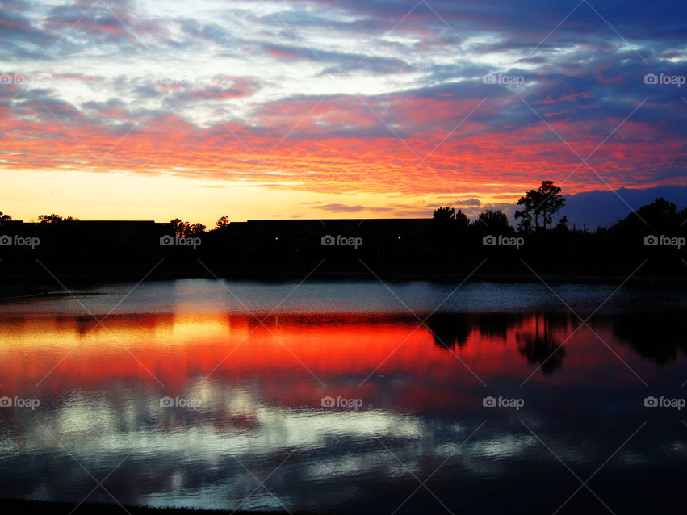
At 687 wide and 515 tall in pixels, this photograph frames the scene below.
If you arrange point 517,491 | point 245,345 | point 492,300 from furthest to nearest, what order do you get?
point 492,300 → point 245,345 → point 517,491

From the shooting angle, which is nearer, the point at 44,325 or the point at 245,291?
the point at 44,325

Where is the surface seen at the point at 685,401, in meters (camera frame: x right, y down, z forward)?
(5.97, 2.52, 11.22)

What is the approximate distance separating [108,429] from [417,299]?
25.4 meters

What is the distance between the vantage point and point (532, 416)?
1016cm

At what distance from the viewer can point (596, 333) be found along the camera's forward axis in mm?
19769

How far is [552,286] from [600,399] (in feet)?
120

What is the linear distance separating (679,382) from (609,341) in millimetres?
5548

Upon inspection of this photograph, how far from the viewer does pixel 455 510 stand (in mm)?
6510

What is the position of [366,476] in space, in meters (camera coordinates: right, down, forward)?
(0.26, 2.56, 7.38)

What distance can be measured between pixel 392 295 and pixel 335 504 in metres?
30.1

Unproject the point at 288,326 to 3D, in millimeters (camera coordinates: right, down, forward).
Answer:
(-1899, 2388, 21799)

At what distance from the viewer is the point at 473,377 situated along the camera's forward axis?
13149 mm

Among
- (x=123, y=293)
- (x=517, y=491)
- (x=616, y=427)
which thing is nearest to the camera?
(x=517, y=491)

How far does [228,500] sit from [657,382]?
9693mm

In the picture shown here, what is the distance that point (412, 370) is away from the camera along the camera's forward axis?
1381 centimetres

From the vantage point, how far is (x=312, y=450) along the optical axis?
8.39 meters

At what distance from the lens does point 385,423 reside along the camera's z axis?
383 inches

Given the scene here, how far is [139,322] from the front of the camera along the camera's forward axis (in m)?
23.1

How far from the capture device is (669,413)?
409 inches

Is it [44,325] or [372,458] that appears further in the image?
[44,325]

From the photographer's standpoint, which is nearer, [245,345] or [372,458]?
[372,458]

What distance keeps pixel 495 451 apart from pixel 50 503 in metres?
5.36
